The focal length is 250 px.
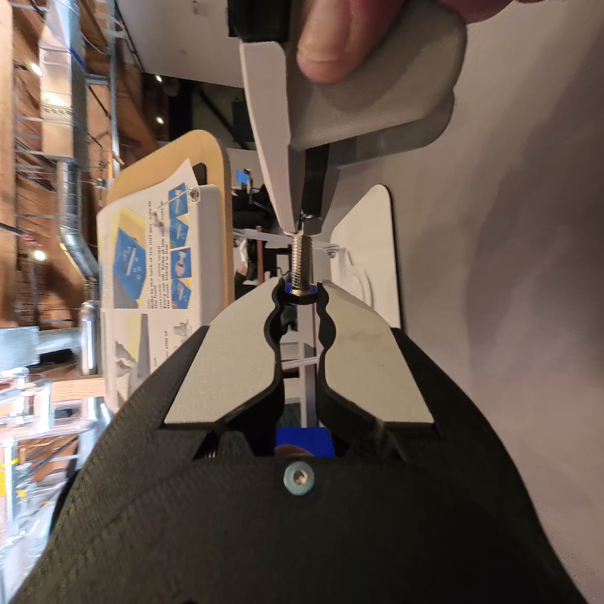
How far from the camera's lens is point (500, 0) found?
0.250ft

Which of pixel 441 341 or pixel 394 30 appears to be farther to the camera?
pixel 441 341

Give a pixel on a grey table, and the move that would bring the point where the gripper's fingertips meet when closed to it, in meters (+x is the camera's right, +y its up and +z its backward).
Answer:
(506, 294), offset (0.111, -0.006, 0.005)

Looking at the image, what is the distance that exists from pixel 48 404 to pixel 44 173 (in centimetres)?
294.5

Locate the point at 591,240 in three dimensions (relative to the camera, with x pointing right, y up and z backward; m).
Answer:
(0.118, 0.025, -0.103)

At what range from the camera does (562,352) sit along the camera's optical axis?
11.4cm

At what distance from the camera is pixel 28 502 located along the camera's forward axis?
8.072 ft

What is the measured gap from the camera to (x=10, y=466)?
2062 millimetres

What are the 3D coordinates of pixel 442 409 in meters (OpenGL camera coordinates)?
(0.036, -0.028, -0.065)

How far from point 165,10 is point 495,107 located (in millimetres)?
7079

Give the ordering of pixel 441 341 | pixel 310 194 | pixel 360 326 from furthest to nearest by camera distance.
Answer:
pixel 441 341, pixel 310 194, pixel 360 326

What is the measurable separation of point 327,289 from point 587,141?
0.12m

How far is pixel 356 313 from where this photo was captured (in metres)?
0.10

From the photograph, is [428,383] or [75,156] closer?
[428,383]

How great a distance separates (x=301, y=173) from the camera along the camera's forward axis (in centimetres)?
9.5

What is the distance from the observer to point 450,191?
171mm

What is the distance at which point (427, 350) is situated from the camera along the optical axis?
19.8cm

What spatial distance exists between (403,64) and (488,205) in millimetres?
114
